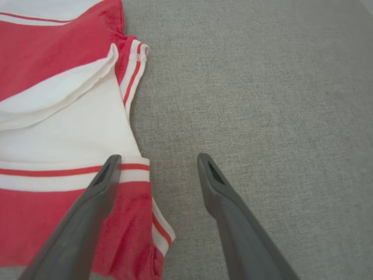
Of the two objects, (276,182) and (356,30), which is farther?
(356,30)

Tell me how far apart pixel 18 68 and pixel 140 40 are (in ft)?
0.35

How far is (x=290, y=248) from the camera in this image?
0.12 m

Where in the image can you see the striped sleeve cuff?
(137, 171)

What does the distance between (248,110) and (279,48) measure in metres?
0.08

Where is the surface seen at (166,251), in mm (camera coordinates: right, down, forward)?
(-12, 68, 110)

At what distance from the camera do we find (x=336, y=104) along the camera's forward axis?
0.17 m

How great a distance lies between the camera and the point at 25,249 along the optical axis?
3.80 inches

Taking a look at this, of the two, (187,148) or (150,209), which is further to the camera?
(187,148)

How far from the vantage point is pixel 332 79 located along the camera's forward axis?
0.18 metres

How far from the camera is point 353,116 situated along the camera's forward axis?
167mm

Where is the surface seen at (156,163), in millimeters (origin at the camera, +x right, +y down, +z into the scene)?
(-22, 17, 132)

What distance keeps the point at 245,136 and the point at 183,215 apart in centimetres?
7.3

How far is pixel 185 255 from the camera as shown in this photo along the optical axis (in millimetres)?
114

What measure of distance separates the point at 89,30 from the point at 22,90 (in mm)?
73

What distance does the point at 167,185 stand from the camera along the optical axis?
0.418 feet

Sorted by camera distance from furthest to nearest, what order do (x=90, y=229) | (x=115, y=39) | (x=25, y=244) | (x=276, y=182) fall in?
(x=115, y=39) → (x=276, y=182) → (x=25, y=244) → (x=90, y=229)

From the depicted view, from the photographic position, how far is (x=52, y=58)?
14.7cm
